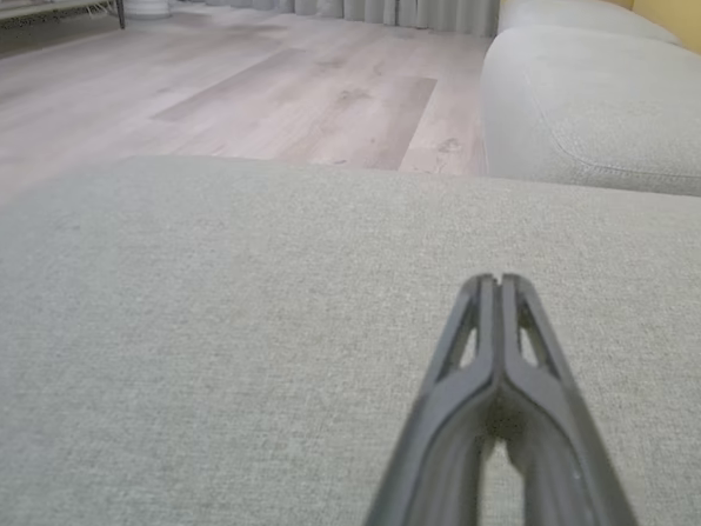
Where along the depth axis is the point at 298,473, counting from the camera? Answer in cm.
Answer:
That's 20.9 cm.
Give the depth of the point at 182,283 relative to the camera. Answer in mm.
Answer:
Around 314 mm.
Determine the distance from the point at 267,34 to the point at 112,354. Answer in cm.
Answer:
Approximately 296.8 cm.
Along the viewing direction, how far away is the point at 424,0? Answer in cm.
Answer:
343.7 cm, roughly.
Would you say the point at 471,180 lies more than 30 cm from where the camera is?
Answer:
Yes.
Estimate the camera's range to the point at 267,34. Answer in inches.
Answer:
About 117.3 in.
